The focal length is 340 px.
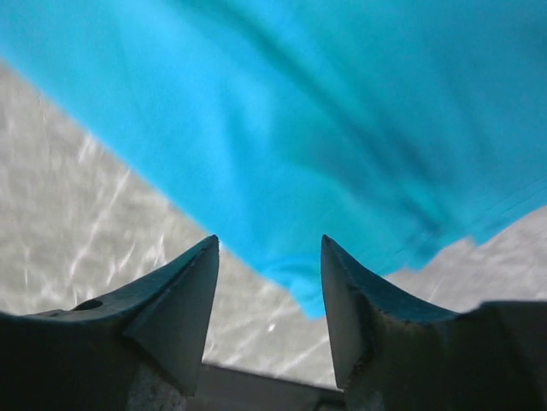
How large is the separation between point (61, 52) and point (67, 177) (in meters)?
0.09

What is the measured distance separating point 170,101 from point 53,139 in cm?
8.6

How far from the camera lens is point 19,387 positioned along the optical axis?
0.139 ft

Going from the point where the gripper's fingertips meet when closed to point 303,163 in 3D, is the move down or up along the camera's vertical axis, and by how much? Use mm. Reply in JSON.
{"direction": "up", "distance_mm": 43}

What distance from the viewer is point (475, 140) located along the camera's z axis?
186 mm

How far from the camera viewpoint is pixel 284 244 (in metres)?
0.23

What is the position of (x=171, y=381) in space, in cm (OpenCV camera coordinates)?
(-2.9, 4.7, 8.8)

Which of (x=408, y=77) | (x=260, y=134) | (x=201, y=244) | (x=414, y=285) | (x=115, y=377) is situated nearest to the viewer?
(x=115, y=377)

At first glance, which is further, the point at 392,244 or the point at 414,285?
the point at 414,285

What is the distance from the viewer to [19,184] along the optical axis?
9.04 inches

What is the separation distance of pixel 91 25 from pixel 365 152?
15.6 centimetres

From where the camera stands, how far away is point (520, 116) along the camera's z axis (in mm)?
176

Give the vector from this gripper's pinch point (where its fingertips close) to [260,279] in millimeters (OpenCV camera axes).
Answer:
(-10, 40, 110)

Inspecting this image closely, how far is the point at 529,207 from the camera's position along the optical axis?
20.5cm

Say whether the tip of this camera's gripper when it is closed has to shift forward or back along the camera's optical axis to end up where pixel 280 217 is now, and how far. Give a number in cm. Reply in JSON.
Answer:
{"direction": "forward", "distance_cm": 7.3}

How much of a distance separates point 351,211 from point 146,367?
16.4 cm

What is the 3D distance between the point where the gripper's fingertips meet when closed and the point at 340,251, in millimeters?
38

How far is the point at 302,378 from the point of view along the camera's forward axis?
0.33m

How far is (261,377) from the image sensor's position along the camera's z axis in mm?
332

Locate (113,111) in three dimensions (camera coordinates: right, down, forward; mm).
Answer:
(-96, -53, 191)

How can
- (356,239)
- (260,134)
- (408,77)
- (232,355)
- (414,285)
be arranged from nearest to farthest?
1. (408,77)
2. (260,134)
3. (356,239)
4. (414,285)
5. (232,355)

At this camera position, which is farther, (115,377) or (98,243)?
(98,243)

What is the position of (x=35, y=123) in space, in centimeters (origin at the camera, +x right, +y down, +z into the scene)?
(-15.0, -4.9, 20.4)

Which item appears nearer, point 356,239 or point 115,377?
point 115,377

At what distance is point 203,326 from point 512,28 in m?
0.19

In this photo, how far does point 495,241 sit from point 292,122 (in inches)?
6.16

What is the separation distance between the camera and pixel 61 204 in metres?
0.24
